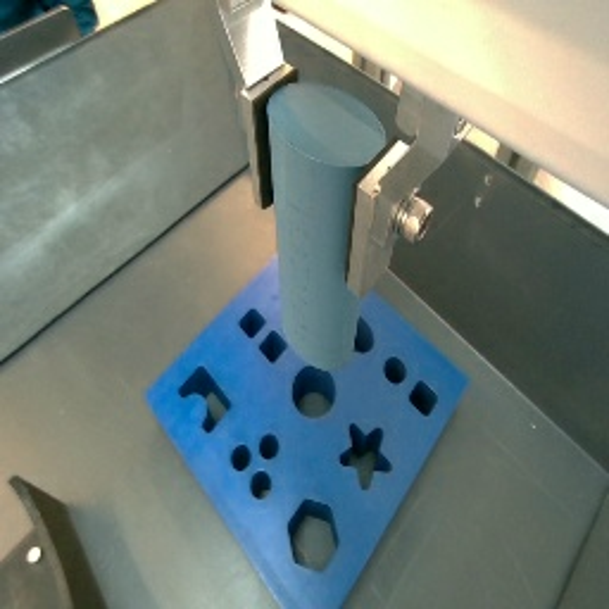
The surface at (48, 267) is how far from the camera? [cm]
The surface at (48, 267) sits about 45.7 cm away.
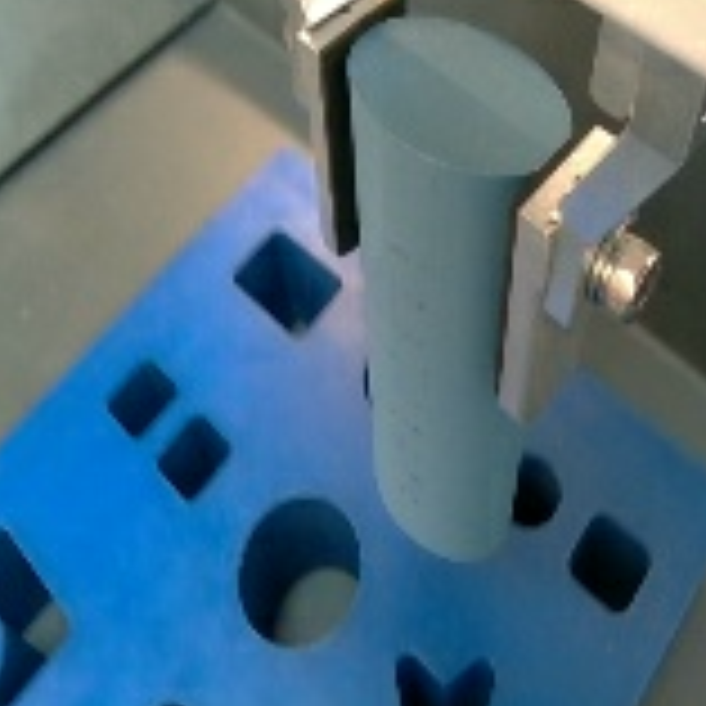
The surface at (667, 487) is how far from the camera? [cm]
The surface at (667, 487) sits about 23.5 cm away.
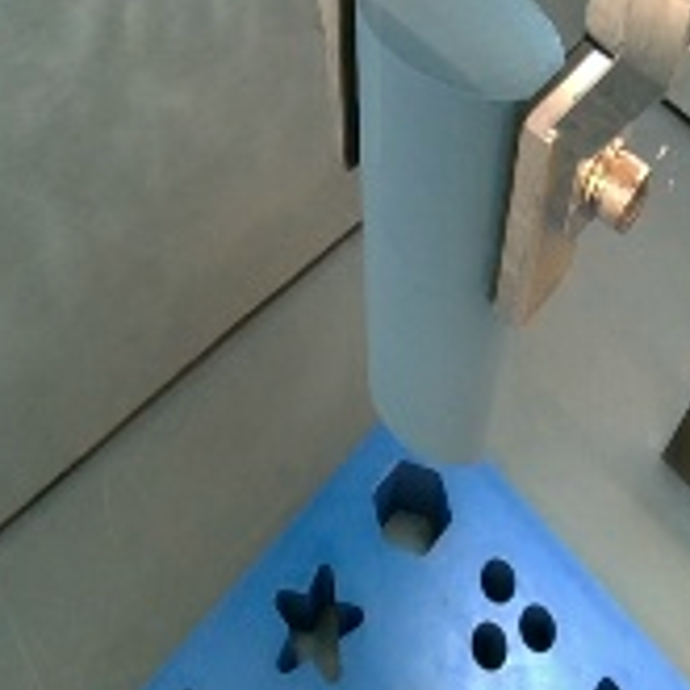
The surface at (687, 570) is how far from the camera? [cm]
The surface at (687, 570) sits about 38.6 cm away.
